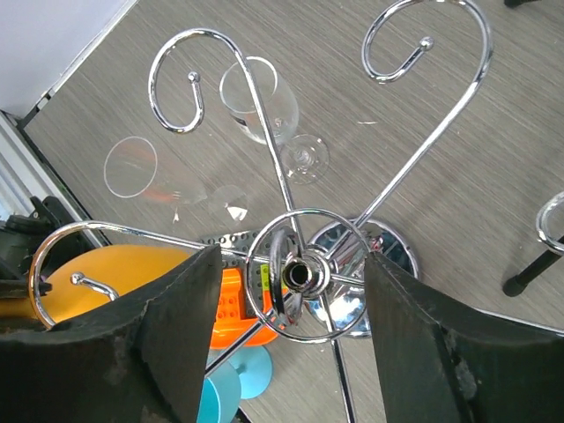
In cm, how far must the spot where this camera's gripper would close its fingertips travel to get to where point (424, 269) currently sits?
34.4

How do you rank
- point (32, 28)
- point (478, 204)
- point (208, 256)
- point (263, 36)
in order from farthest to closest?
1. point (32, 28)
2. point (263, 36)
3. point (478, 204)
4. point (208, 256)

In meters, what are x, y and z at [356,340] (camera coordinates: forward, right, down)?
(0.455, 0.090, 0.156)

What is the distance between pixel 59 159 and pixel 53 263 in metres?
0.197

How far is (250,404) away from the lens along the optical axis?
1.566 feet

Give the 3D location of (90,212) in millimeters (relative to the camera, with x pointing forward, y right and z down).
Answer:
(589, -291, 2)

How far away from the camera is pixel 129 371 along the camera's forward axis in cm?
7.0

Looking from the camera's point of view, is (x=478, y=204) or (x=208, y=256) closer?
(x=208, y=256)

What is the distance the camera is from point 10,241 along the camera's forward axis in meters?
0.448

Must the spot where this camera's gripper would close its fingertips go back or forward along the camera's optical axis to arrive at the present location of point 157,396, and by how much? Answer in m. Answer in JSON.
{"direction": "back", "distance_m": 0.066}

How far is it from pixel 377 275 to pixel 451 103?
0.423 m

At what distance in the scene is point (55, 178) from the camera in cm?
63.1

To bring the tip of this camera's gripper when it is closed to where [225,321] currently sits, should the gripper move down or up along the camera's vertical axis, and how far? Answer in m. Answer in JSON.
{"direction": "down", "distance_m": 0.118}

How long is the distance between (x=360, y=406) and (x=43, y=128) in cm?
64.1

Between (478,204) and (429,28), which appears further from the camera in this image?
(429,28)

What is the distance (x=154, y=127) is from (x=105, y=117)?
9.3 centimetres

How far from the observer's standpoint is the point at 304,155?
0.508m

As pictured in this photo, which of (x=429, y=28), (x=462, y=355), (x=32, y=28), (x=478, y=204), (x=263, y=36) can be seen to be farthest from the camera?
(x=32, y=28)

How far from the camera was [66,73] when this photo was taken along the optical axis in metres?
0.676

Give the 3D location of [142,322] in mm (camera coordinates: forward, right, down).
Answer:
(78, -28, 23)

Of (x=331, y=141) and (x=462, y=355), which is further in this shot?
(x=331, y=141)

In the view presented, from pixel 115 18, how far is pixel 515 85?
62.1 centimetres

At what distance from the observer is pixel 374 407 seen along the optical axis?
1.436 ft

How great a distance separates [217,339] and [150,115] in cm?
34.7

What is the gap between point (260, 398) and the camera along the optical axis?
475 millimetres

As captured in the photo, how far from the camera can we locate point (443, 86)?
0.474 metres

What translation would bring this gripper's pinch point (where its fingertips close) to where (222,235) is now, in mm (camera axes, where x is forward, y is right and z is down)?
(367, -82, 15)
